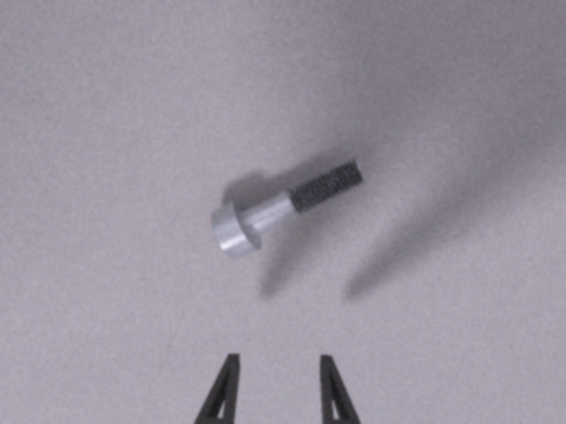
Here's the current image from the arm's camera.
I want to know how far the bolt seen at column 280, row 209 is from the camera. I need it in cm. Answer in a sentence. The bolt seen at column 280, row 209 has a depth from the camera of 14.4 cm.
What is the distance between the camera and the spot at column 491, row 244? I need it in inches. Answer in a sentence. Looking through the camera, the spot at column 491, row 244 is about 6.3 in away.
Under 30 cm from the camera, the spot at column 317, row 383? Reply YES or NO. YES
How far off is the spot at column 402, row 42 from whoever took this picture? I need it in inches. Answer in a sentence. From the viewpoint of this photo, the spot at column 402, row 42 is 5.4 in away.
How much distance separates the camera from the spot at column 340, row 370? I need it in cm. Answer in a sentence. The camera sees the spot at column 340, row 370 at a depth of 18.2 cm.
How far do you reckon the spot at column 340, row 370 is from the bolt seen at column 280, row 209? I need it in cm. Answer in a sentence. As the crow flies, the spot at column 340, row 370 to the bolt seen at column 280, row 209 is 6.8 cm.
